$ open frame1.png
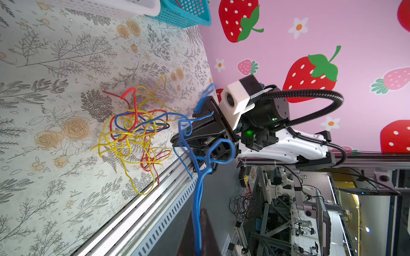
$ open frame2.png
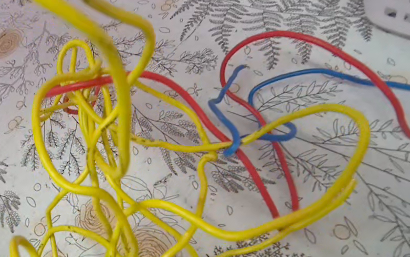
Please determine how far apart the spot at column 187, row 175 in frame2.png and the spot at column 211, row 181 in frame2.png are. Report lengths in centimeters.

1.5

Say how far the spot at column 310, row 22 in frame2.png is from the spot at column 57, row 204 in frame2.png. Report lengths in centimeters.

21.1

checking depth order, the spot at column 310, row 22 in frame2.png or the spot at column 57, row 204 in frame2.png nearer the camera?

spot at column 57, row 204 in frame2.png

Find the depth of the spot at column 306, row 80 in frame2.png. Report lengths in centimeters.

26.2

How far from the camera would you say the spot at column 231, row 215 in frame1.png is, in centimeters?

73.7

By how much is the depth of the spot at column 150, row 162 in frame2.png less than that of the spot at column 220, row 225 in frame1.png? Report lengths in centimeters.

40.2

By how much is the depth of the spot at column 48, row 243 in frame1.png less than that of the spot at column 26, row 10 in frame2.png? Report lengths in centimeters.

12.9

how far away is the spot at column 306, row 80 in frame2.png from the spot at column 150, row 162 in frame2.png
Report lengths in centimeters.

10.9

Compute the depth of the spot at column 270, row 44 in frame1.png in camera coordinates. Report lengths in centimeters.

60.0

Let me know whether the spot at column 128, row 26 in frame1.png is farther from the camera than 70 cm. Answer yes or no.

No.

